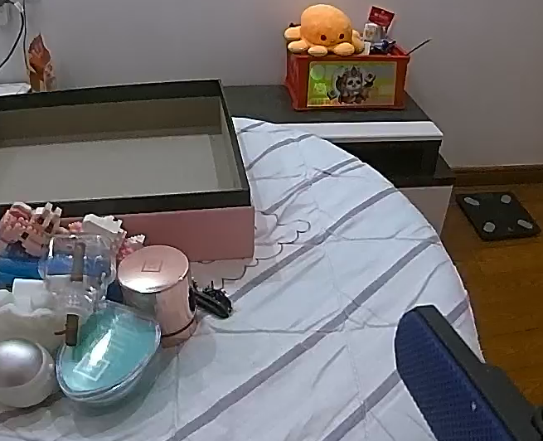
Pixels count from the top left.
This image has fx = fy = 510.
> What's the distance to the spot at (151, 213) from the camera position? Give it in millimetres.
about 361 millimetres
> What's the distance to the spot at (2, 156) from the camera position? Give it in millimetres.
about 506 millimetres
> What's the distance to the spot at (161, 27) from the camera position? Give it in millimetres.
about 1414 millimetres
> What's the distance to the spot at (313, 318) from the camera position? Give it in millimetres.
about 344 millimetres
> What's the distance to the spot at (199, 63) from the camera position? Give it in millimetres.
about 1495 millimetres
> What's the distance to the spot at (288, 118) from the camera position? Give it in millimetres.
about 1349 millimetres
